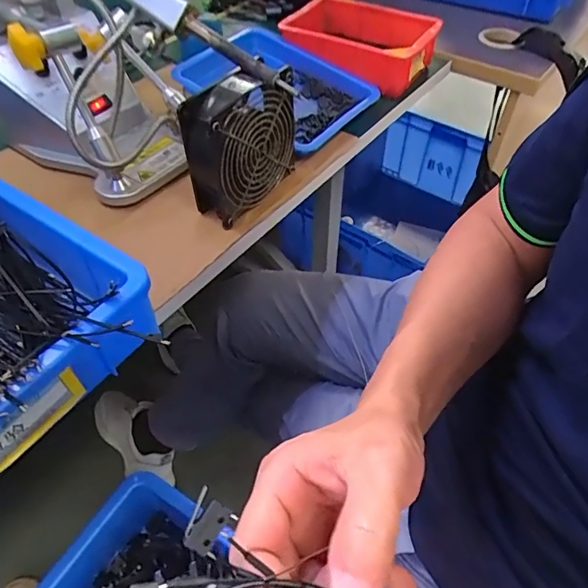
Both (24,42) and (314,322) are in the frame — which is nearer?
(24,42)

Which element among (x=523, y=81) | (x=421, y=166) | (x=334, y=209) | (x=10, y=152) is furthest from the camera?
(x=421, y=166)

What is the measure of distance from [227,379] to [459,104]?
1123 millimetres

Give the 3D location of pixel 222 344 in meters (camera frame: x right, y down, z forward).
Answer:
(-0.109, 0.077, 0.732)

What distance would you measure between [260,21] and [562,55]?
566mm

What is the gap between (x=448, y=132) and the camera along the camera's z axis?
1316 millimetres

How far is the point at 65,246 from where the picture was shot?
14.71 inches

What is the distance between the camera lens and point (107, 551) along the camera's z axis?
45.8 cm

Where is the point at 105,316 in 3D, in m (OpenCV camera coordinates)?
(-0.125, 0.015, 0.319)

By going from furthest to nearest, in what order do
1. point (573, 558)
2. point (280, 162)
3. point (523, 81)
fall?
point (523, 81)
point (280, 162)
point (573, 558)

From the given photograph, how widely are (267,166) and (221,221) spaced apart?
0.233ft

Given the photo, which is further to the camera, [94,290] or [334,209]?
[334,209]

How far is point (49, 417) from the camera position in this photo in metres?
0.334

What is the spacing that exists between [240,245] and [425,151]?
1.019 meters

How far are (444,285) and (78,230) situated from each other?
0.914ft

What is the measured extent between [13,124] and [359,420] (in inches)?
19.54

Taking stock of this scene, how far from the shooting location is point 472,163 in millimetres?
1306

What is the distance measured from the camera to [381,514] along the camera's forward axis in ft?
0.648

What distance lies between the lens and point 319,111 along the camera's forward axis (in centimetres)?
59.5

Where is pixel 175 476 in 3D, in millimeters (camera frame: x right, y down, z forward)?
(-239, 370, 973)

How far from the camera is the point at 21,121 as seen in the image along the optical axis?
1.681ft

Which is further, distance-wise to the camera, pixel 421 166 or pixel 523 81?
pixel 421 166

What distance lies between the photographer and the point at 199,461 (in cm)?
97.4
